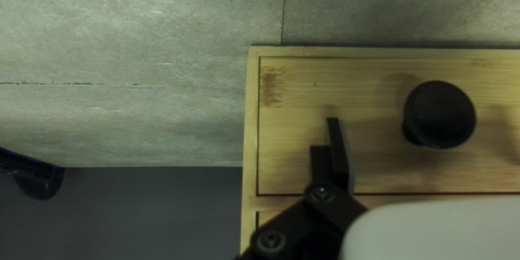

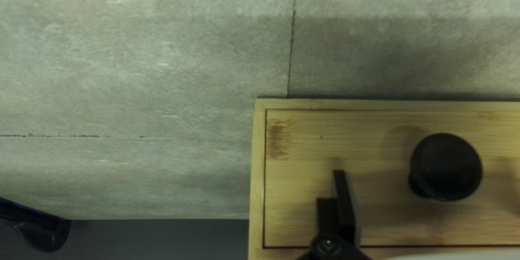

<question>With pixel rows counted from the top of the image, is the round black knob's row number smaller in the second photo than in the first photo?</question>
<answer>No</answer>
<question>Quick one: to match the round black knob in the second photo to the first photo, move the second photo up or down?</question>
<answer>Up</answer>
